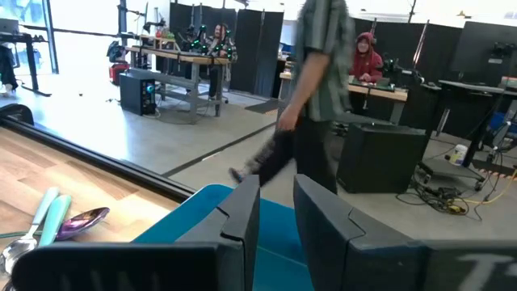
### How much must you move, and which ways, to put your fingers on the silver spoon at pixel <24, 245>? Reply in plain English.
It needs 26.3 cm left, 14.5 cm down and 13.0 cm forward.

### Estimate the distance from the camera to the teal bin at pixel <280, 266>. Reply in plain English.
About 31.1 cm.

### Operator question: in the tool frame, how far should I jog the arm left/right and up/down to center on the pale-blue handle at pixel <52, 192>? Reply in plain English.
In the tool frame, pointing the fingers straight at the pale-blue handle at pixel <52, 192> calls for a shift of 30.0 cm left and 13.7 cm down.

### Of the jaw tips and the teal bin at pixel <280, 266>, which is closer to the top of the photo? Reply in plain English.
The jaw tips are nearer the top of the photo than the teal bin at pixel <280, 266>.

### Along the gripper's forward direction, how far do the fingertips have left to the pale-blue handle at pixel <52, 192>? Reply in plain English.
Still 22.4 cm.

